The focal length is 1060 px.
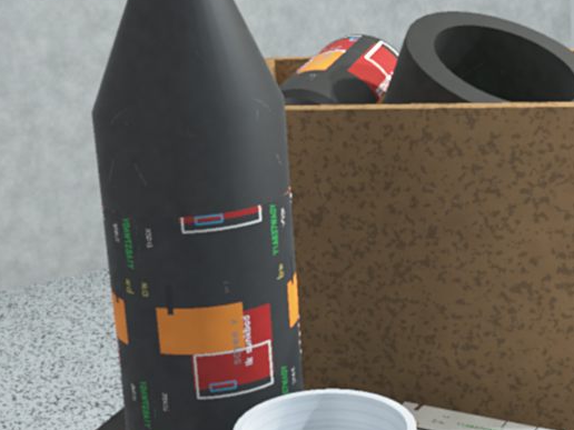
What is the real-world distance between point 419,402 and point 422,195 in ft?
0.34

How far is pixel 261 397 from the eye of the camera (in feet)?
1.37

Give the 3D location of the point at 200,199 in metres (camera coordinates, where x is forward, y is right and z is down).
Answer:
(0.391, -0.032, -0.006)

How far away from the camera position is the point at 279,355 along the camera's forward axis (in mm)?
422

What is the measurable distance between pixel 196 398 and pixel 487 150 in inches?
6.58

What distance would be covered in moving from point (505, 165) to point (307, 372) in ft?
0.47

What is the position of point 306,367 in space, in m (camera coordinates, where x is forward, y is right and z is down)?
(0.523, 0.010, 0.075)

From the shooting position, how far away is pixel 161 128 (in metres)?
0.38

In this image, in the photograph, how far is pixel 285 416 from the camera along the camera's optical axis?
0.41 metres

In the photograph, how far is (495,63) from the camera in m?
0.58

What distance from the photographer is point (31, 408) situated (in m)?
2.38

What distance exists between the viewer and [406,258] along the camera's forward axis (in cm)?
49.1

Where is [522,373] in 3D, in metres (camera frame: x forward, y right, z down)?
(0.489, 0.108, 0.073)

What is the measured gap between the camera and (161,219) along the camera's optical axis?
39.4cm

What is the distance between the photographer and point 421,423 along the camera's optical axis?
47.1cm
